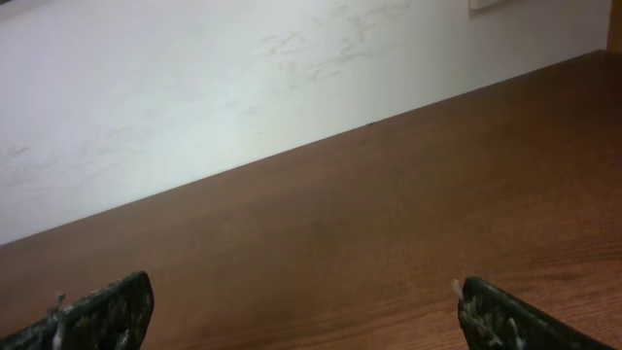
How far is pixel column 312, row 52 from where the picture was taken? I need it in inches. approximately 21.9 in
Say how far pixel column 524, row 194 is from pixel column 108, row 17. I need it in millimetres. approximately 649 mm
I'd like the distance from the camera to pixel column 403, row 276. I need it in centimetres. approximately 29.5 cm
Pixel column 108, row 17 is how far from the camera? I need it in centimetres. approximately 51.2 cm
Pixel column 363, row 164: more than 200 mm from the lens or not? yes
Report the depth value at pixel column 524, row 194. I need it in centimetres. approximately 33.4 cm
